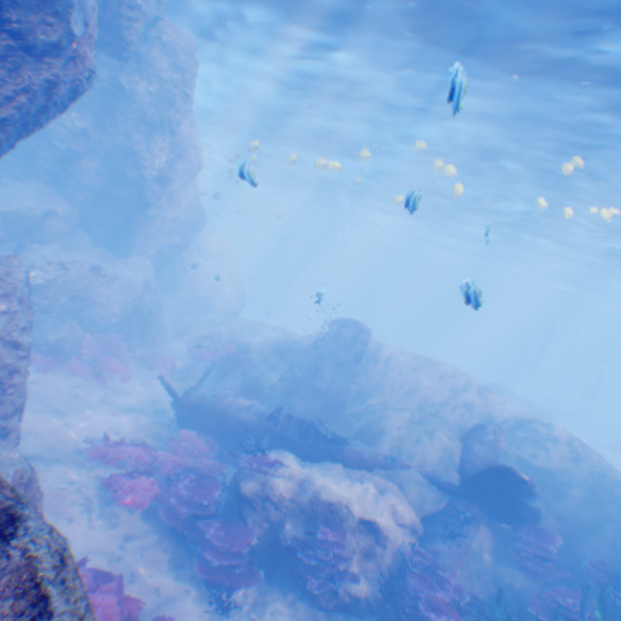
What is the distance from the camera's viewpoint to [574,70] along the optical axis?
1470cm

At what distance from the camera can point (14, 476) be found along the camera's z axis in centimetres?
815

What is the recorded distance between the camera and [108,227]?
2381 cm

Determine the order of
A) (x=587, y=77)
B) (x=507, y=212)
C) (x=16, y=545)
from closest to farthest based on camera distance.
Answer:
(x=16, y=545), (x=587, y=77), (x=507, y=212)

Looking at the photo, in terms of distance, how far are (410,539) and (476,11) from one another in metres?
13.1

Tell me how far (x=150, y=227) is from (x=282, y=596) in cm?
1680

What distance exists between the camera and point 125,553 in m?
11.2

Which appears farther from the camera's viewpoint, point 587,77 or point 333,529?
point 587,77

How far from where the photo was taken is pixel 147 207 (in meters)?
22.7

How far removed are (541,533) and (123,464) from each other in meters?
10.2

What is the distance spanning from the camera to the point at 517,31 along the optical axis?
13.7m

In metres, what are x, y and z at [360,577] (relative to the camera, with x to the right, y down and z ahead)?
(1.07, 5.35, 11.27)

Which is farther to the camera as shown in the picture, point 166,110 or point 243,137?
point 243,137

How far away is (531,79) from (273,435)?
1313cm

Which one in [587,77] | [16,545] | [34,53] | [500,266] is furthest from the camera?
[500,266]

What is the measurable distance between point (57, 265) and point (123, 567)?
1185cm

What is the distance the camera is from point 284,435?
1534cm

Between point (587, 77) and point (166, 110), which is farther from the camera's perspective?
point (166, 110)

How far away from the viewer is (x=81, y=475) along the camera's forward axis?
12894 mm

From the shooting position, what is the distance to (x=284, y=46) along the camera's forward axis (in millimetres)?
19428

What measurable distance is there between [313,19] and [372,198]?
86.9ft

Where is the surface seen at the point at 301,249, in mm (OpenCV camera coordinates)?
(-868, -7359, 65026)

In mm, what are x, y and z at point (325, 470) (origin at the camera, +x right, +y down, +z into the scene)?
(393, 3648, 12831)
